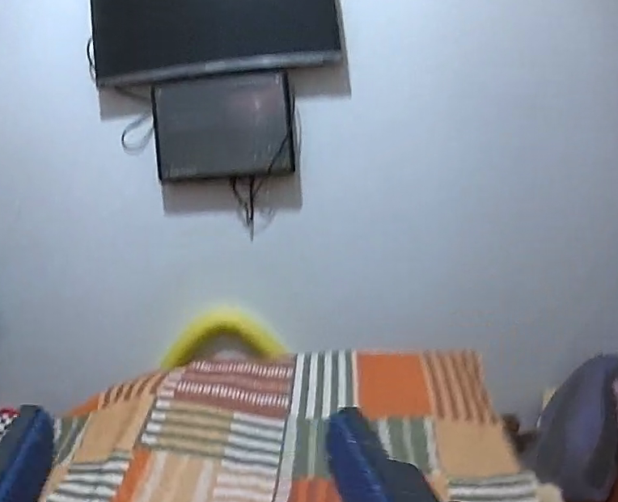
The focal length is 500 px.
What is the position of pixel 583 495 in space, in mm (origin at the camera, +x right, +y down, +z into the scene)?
(876, 679, 1214)

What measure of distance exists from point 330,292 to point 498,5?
106.2 cm

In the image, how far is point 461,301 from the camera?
150.6 cm

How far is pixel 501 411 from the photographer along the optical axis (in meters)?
1.570

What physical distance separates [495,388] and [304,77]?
3.753 ft

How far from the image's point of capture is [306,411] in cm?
72.1

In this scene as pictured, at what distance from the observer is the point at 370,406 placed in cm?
73.0

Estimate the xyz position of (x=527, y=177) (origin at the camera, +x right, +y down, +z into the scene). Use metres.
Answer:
(0.692, -0.233, 1.448)

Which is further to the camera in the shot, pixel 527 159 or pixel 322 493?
pixel 527 159

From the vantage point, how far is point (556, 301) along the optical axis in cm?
151.0

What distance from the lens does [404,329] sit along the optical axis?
151.9 cm

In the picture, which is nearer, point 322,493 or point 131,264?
point 322,493

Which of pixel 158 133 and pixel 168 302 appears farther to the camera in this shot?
pixel 168 302

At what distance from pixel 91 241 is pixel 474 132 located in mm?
1232

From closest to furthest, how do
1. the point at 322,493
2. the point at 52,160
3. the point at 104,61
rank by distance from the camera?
the point at 322,493 → the point at 104,61 → the point at 52,160

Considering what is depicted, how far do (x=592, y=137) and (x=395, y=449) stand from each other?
1.305 metres

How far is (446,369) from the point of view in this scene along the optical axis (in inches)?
32.29

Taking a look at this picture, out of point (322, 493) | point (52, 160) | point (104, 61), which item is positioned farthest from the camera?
point (52, 160)

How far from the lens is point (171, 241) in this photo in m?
1.472

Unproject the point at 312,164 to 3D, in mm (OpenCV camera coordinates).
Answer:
(15, -249, 1441)

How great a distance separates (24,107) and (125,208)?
49.8 cm

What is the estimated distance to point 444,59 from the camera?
1395 mm

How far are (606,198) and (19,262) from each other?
1.983 m
